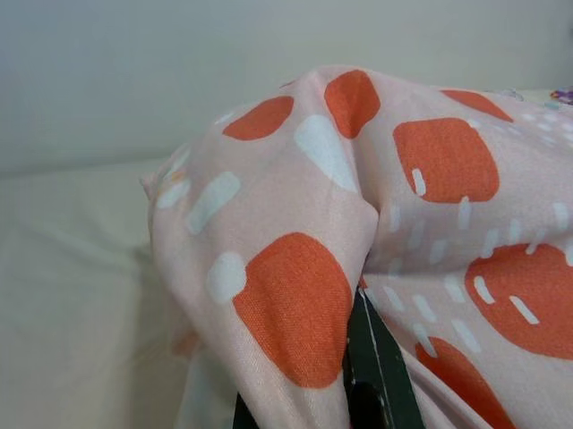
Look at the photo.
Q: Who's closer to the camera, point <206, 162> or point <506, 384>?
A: Point <506, 384>.
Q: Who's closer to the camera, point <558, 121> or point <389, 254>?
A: Point <389, 254>.
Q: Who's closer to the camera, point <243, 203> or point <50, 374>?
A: Point <243, 203>.
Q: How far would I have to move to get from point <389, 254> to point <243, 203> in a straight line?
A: 0.044 meters.
